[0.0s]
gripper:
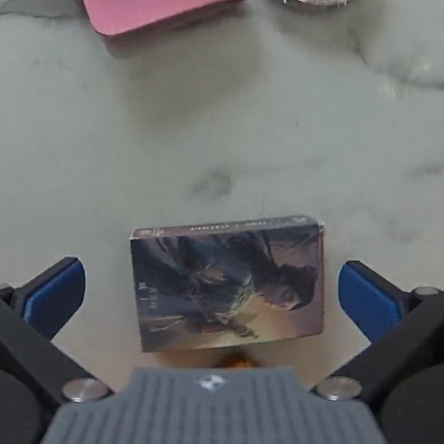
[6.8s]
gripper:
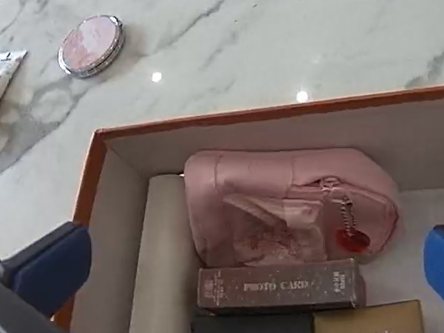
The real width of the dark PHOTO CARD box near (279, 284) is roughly 1 in.
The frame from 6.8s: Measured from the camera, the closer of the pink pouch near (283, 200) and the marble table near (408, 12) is the pink pouch.
